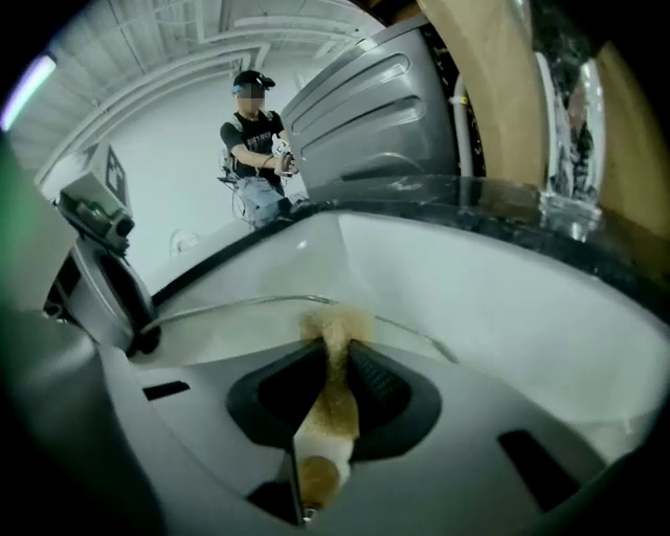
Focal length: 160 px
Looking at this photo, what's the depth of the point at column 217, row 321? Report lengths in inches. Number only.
5.7
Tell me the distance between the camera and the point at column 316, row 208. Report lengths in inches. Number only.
7.4
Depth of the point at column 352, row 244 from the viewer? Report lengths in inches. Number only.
7.6
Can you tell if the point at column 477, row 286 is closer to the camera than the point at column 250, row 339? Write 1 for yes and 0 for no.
1
